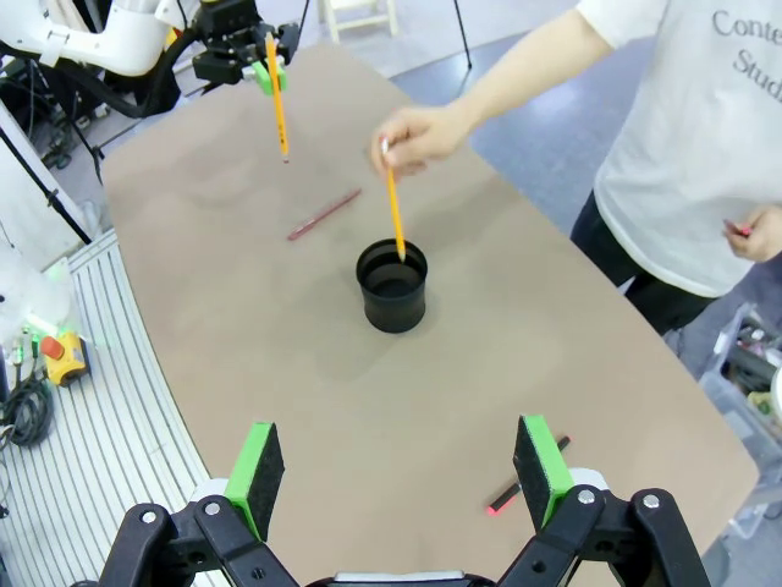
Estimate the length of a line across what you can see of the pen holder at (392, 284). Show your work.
Actual size ~ 12.0 cm
Opposite edges: (392, 239), (392, 333)
Apparent size = 333 - 239 = 94 px
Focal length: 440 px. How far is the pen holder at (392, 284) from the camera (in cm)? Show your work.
Distance from the camera = focal length * actual size / apparent size = 440 * 12.0 / 94 = 56.2 cm
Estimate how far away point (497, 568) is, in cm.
44.1
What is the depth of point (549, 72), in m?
0.496
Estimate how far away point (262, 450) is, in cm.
11.7
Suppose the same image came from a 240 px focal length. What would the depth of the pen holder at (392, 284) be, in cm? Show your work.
Distance from the camera = focal length * actual size / apparent size = 240 * 12.0 / 94 = 30.6 cm
